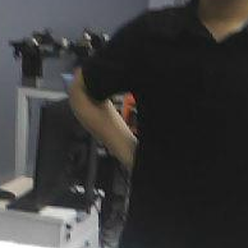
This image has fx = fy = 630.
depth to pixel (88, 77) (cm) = 120
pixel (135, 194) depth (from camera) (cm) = 117
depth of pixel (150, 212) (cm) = 114
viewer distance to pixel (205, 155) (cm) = 104
